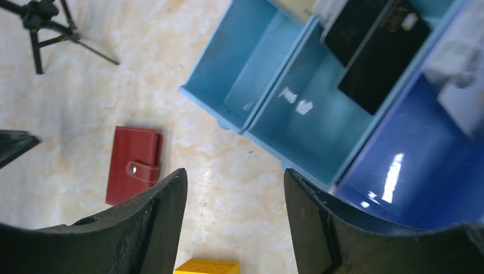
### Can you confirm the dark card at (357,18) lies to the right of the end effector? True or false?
True

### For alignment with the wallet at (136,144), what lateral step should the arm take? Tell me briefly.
Looks like 128 mm left.

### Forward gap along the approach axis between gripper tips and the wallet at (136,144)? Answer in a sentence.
The wallet at (136,144) is 115 mm ahead.

